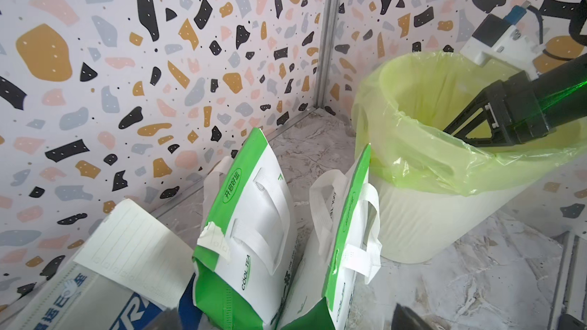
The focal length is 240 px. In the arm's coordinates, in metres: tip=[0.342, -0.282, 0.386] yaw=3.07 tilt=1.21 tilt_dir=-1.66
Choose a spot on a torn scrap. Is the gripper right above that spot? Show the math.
Torn scrap: pixel (214, 238)
Spot straight below the gripper: below the image
Offset right in the image: about -0.068 m
Offset up in the image: about 0.094 m
Image right, in the arm's axes = (cos(yaw), sin(yaw)) = (cos(3.07), sin(3.07)) = (-0.997, 0.072)
Image up, in the arm's axes = (-sin(yaw), cos(yaw)) = (-0.072, -0.997)
Move = offset right * image right + offset up * image up = -0.068 * (-0.997, 0.072) + 0.094 * (-0.072, -0.997) = (0.061, -0.099) m
Target = tip + move = (0.342, -0.282) + (0.061, -0.099) = (0.403, -0.381) m
Length of the move = sqrt(0.061^2 + (-0.099)^2) = 0.116 m
Lined up (within 0.02 m)? 0.116 >= 0.02, so no
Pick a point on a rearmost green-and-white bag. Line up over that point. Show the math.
Rearmost green-and-white bag: pixel (260, 242)
Spot straight below the gripper: below the image
Offset right in the image: about -0.031 m
Offset up in the image: about 0.138 m
Image right, in the arm's axes = (cos(yaw), sin(yaw)) = (cos(3.07), sin(3.07)) = (-0.997, 0.072)
Image up, in the arm's axes = (-sin(yaw), cos(yaw)) = (-0.072, -0.997)
Move = offset right * image right + offset up * image up = -0.031 * (-0.997, 0.072) + 0.138 * (-0.072, -0.997) = (0.021, -0.140) m
Target = tip + move = (0.342, -0.282) + (0.021, -0.140) = (0.363, -0.422) m
Length of the move = sqrt(0.021^2 + (-0.140)^2) = 0.142 m
Lined up before moving (within 0.02 m)? 0.142 >= 0.02, so no
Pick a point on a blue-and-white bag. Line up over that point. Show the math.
Blue-and-white bag: pixel (59, 317)
Spot straight below the gripper: below the image
Offset right in the image: about -0.193 m
Offset up in the image: about 0.034 m
Image right, in the arm's axes = (cos(yaw), sin(yaw)) = (cos(3.07), sin(3.07)) = (-0.997, 0.072)
Image up, in the arm's axes = (-sin(yaw), cos(yaw)) = (-0.072, -0.997)
Move = offset right * image right + offset up * image up = -0.193 * (-0.997, 0.072) + 0.034 * (-0.072, -0.997) = (0.190, -0.048) m
Target = tip + move = (0.342, -0.282) + (0.190, -0.048) = (0.532, -0.330) m
Length of the move = sqrt(0.190^2 + (-0.048)^2) = 0.196 m
Lined up before moving (within 0.02 m)? 0.196 >= 0.02, so no
